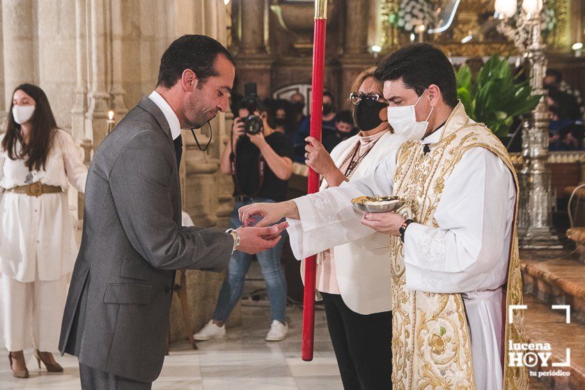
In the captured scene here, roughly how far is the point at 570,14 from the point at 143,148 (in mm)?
11950

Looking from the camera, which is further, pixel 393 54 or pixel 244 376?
pixel 244 376

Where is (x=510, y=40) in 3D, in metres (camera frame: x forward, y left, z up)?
(12.52, -3.61, 2.55)

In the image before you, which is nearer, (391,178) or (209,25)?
(391,178)

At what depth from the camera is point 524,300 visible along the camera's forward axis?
4.94m

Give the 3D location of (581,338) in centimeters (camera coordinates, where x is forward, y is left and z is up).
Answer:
(397, -152, -75)

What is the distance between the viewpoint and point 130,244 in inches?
86.9

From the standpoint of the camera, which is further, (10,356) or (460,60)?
(460,60)

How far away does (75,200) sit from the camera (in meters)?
5.82

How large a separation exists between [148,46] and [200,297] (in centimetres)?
203

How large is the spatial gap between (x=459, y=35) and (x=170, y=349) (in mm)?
8800

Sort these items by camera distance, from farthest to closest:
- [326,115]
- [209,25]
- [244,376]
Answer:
1. [326,115]
2. [209,25]
3. [244,376]

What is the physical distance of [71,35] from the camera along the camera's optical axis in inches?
230

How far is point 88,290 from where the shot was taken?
2.26 meters

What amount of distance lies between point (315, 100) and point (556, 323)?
2.53 metres

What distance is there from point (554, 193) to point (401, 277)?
5.74 meters

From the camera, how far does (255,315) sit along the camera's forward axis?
6.77 metres

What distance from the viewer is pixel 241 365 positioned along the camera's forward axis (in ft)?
17.1

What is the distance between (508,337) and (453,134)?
66 cm

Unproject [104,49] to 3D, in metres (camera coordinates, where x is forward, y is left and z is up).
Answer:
(5.69, 1.42, 1.10)

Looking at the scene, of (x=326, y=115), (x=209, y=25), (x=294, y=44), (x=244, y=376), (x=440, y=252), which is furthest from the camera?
(x=294, y=44)

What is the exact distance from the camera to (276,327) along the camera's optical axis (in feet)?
19.2

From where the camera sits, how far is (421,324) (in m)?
2.45
